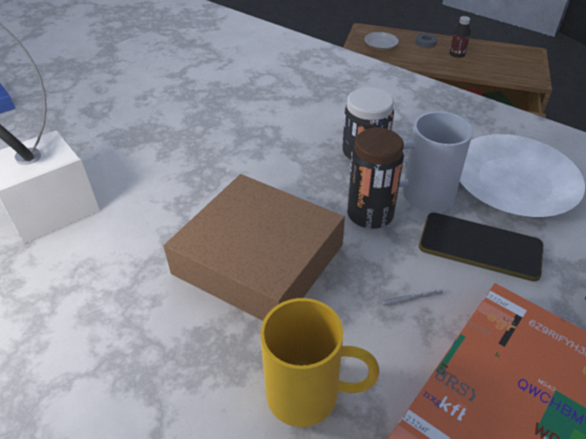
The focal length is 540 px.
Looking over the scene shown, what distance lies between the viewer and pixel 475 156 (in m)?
0.804

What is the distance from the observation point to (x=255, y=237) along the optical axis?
0.630 metres

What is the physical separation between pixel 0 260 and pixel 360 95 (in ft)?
1.696

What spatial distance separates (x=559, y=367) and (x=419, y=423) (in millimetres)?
161

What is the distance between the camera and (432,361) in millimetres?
568

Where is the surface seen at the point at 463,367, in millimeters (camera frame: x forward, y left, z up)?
(527, -171, -148)

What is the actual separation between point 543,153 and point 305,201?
1.314 feet

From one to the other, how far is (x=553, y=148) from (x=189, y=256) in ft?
1.878

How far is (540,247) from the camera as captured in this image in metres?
0.672

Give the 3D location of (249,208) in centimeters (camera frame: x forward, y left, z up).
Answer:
(66.4, 5.3, 1.3)

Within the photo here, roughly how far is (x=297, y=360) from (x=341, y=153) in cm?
36.9

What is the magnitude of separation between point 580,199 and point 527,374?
319 millimetres

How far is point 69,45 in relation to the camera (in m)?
1.074

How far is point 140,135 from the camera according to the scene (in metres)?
0.863

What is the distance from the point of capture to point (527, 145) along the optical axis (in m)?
0.816

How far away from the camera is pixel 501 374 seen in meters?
0.519

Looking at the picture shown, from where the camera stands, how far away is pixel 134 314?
2.034 ft

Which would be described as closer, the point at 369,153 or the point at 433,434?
the point at 433,434

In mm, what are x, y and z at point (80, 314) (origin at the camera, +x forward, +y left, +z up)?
(620, 238, -107)
